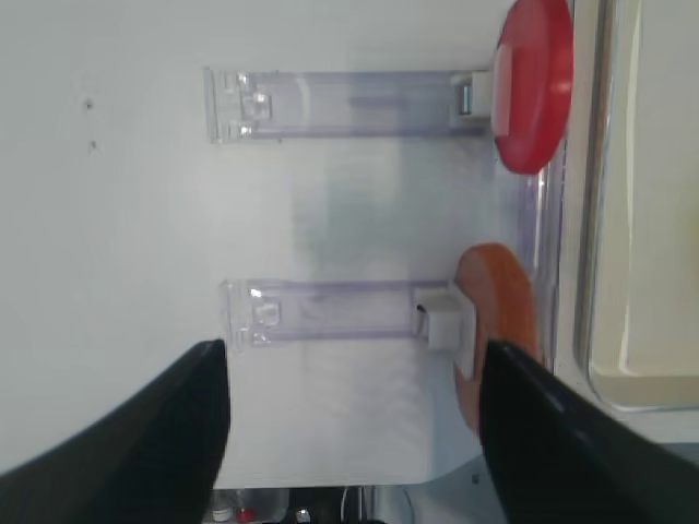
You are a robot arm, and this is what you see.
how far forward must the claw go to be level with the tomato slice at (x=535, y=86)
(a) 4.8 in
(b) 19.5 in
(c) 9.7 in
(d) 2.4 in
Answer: (a)
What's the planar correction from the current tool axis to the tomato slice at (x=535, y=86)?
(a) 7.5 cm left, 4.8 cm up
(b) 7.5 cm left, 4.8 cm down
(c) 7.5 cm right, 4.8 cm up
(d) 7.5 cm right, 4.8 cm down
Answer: (c)
